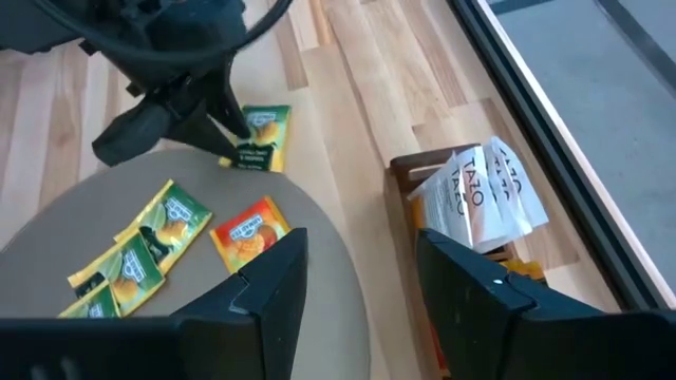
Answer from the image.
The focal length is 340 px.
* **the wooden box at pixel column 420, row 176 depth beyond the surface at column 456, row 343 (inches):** 7.2
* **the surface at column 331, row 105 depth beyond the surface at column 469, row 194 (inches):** 5.3
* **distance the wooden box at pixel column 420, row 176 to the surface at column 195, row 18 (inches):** 7.9
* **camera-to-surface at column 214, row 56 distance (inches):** 10.2
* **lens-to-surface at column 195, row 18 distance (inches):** 9.6
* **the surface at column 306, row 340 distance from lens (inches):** 10.8
